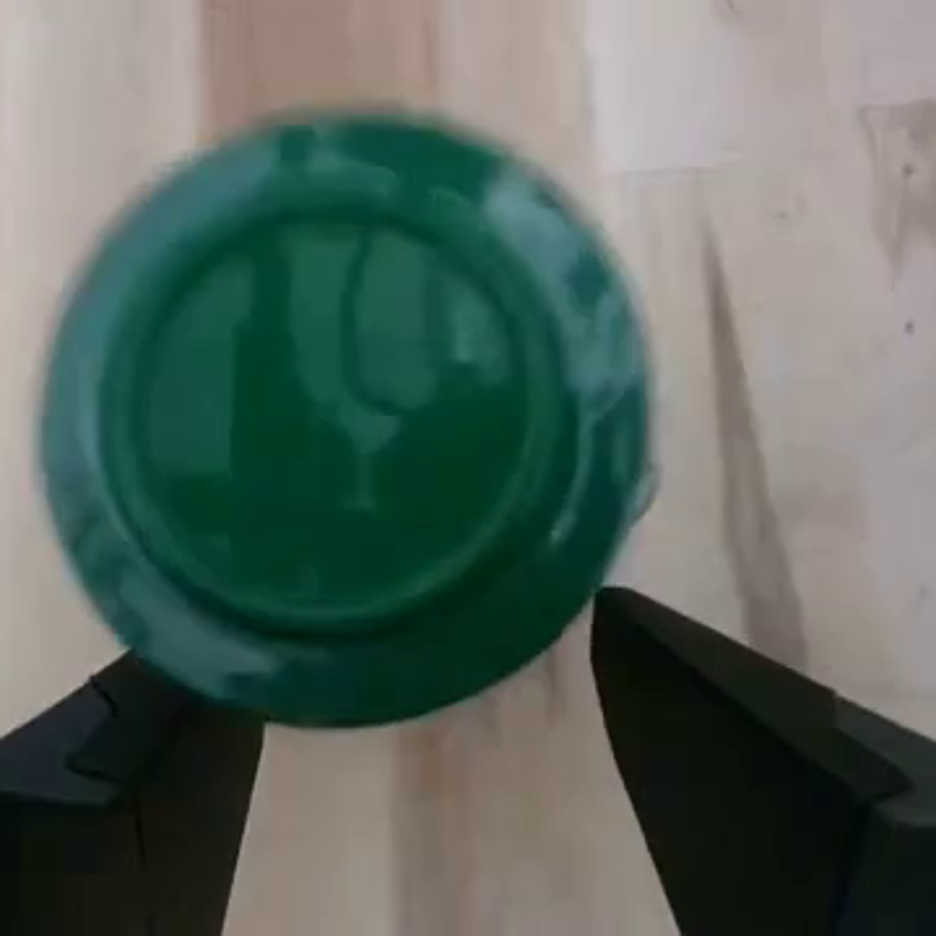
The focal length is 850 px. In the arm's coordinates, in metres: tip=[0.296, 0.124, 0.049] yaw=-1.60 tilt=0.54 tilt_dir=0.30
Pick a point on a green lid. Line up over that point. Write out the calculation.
Green lid: pixel (341, 419)
Spot straight below the gripper: (438, 616)
Gap right in the image ≈ -0.001 m
Gap up in the image ≈ 0.015 m
Image right, in the arm's axes = (cos(yaw), sin(yaw)) = (cos(-1.60), sin(-1.60)) = (-0.029, -1.000)
Image up, in the arm's axes = (-sin(yaw), cos(yaw)) = (1.000, -0.029)
Move = gap right · image right + gap up · image up = -0.001 · (-0.029, -1.000) + 0.015 · (1.000, -0.029) = (0.015, 0.001) m
New position = tip + move = (0.296, 0.124) + (0.015, 0.001) = (0.311, 0.125) m
Length of the move = √(0.015² + 0.001²) = 0.015 m
Lined up before the move (within 0.02 m)? 0.015 < 0.02, so yes
